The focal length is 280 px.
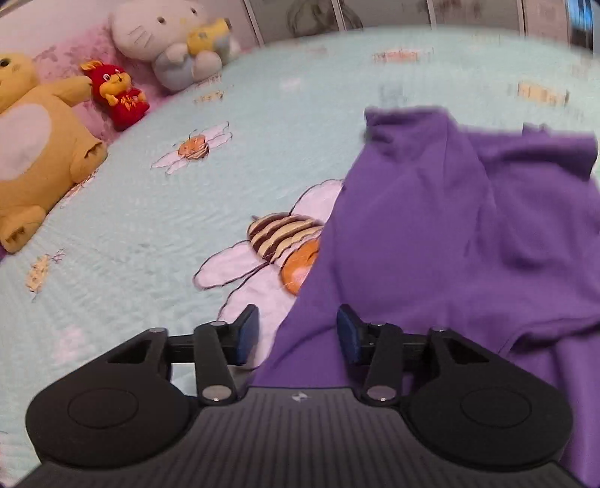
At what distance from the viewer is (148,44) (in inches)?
31.62

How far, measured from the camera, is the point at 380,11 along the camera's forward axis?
1357mm

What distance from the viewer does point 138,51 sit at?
0.801 m

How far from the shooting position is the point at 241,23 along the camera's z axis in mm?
1553

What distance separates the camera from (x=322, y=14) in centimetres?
148.2

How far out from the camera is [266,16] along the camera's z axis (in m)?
1.565

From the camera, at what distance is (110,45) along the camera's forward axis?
754mm

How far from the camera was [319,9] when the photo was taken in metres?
1.456
